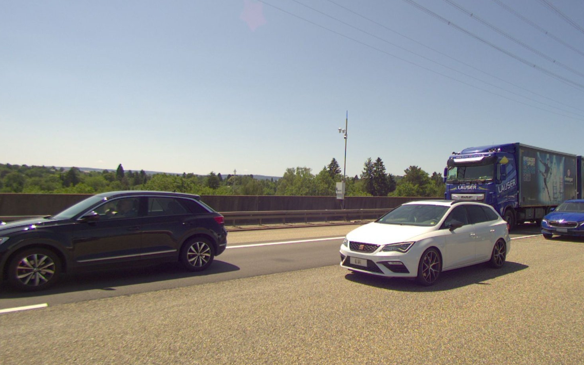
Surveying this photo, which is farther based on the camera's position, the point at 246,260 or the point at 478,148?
the point at 478,148

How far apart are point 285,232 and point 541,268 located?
9812 millimetres

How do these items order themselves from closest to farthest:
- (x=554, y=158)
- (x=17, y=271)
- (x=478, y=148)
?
(x=17, y=271)
(x=478, y=148)
(x=554, y=158)

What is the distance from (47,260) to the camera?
6369 mm

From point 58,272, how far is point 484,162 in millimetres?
15885

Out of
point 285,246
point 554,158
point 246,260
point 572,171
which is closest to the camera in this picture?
point 246,260

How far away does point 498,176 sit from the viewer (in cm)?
1618

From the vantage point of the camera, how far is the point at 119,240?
699 cm

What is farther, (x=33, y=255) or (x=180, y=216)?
(x=180, y=216)

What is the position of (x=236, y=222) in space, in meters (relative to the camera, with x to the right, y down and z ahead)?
(-2.52, 1.75, 18.20)

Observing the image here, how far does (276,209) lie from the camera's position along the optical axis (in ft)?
64.1

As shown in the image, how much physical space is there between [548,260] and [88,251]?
9.64m

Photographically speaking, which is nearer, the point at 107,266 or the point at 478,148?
the point at 107,266

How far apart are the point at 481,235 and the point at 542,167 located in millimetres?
14240

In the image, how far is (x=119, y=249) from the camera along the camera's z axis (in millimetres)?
6979

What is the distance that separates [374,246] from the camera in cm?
671

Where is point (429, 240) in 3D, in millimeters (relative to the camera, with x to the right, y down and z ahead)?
(2333, 943, 6460)

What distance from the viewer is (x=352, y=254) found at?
22.5ft

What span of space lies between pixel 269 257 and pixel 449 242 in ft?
13.7

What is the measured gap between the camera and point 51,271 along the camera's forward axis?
20.9ft

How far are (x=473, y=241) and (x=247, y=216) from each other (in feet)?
36.9

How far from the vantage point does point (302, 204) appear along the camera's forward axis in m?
20.5

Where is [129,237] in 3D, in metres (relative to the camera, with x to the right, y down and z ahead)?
(-2.82, 0.93, 7.04)
